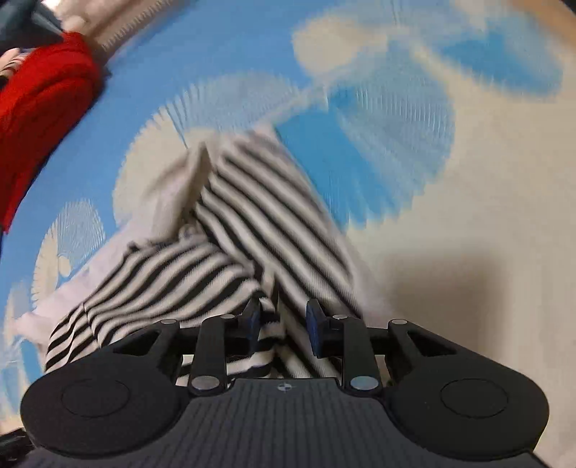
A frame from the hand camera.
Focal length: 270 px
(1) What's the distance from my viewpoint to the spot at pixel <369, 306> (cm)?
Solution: Somewhere near 18.2 centimeters.
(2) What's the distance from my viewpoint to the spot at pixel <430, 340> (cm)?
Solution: Somewhere near 7.6 centimeters.
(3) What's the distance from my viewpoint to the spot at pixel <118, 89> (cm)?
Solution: Somewhere near 44.3 centimeters.
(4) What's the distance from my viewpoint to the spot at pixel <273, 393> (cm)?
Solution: Somewhere near 5.5 centimeters.
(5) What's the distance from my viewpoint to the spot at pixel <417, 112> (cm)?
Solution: Somewhere near 21.9 centimeters.
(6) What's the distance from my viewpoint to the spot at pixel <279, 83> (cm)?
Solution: Somewhere near 28.2 centimeters.
